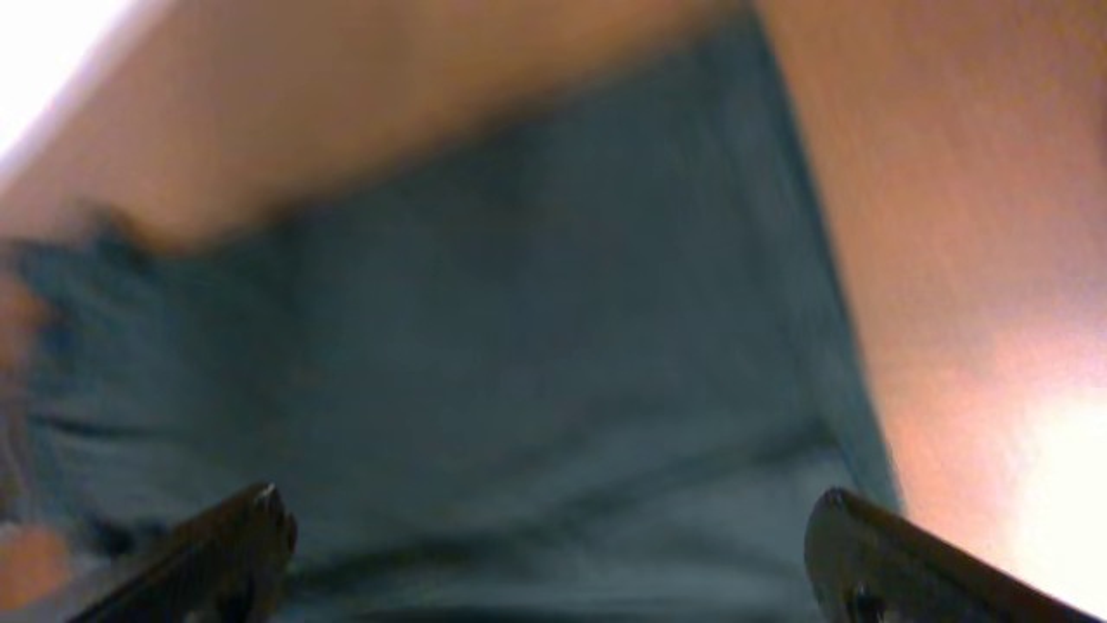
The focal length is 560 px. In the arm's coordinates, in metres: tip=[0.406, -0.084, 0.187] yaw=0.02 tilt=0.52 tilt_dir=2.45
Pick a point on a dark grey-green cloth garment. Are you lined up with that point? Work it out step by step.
Dark grey-green cloth garment: pixel (516, 355)
Going straight down, the gripper lands at: (710, 345)
Error right in the image: about -0.105 m
Error up in the image: about -0.013 m
Image right, in the arm's axes = (cos(yaw), sin(yaw)) = (cos(0.02), sin(0.02)) = (1.000, 0.020)
Image up, in the arm's axes = (-sin(yaw), cos(yaw)) = (-0.020, 1.000)
Move = error right * image right + error up * image up = -0.105 * (1.000, 0.020) + (-0.013) * (-0.020, 1.000) = (-0.105, -0.015) m
Goal = tip + move = (0.406, -0.084) + (-0.105, -0.015) = (0.301, -0.099) m
Distance to move = sqrt((-0.105)^2 + (-0.015)^2) = 0.106 m
Lined up (within 0.02 m)? 0.106 >= 0.02, so no
